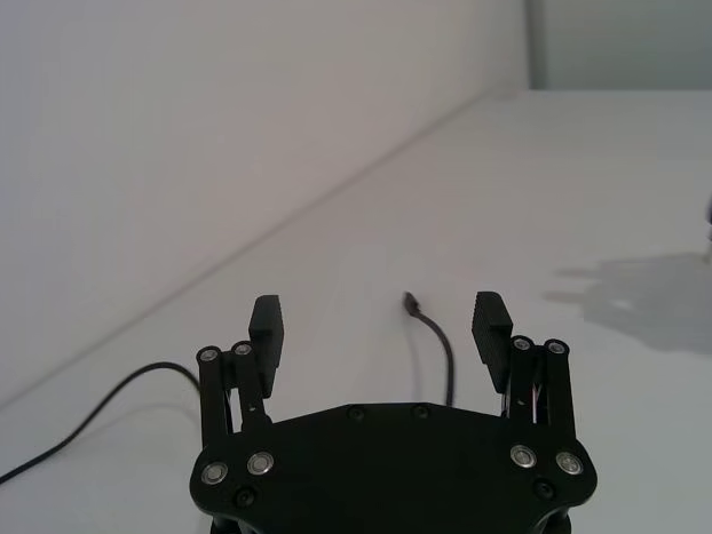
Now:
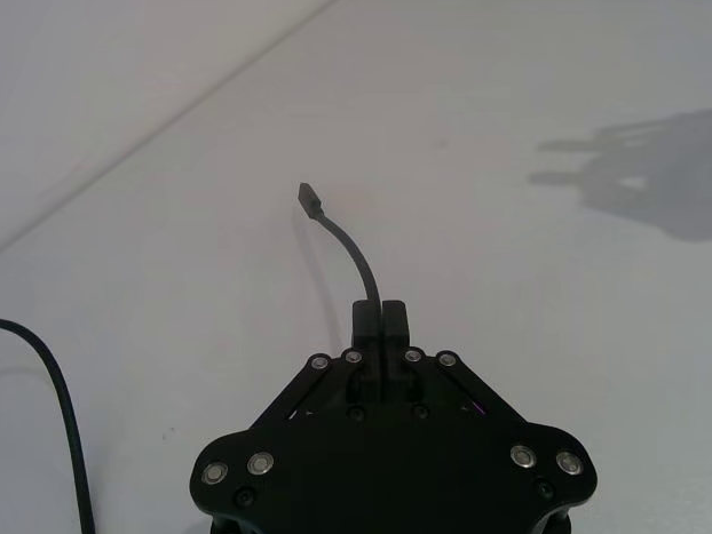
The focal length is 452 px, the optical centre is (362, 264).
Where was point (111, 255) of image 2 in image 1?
[222, 332]
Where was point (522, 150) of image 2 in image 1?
[541, 273]
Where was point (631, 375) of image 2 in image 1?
[607, 450]
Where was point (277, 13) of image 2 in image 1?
[359, 154]
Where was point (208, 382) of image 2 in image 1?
hidden
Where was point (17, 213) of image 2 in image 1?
[158, 296]
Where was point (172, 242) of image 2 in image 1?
hidden
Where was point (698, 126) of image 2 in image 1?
[681, 263]
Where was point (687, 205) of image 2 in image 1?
[665, 324]
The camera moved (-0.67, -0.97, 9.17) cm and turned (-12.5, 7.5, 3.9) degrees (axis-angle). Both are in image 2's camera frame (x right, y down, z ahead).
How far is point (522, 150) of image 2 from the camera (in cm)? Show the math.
Same point in image 1: (541, 273)
Lens distortion: small
With the camera's turn undone = (541, 273) rotated by (12.5, -7.5, -3.9) degrees = (475, 165)
Parallax in x = 475 - 522 = -47 px
Pixels from centre = 475 - 362 = 113 px
Depth = (focal length · move right - pixels from centre · move ahead) / parallax = (452 · (-0.67) - 113 · 9.17) / (-47) = (-302.84 - 1036.21) / (-47) = -1339.05 / (-47) = 28.5 cm
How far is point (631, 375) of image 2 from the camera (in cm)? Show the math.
Same point in image 1: (607, 450)
Lens distortion: small
With the camera's turn undone = (607, 450) rotated by (12.5, -7.5, -3.9) degrees = (531, 322)
Parallax in x = 531 - 631 = -100 px
Pixels from centre = 531 - 362 = 169 px
Depth = (focal length · move right - pixels from centre · move ahead) / parallax = (452 · (-0.67) - 169 · 9.17) / (-100) = (-302.84 - 1549.73) / (-100) = -1852.57 / (-100) = 18.5 cm
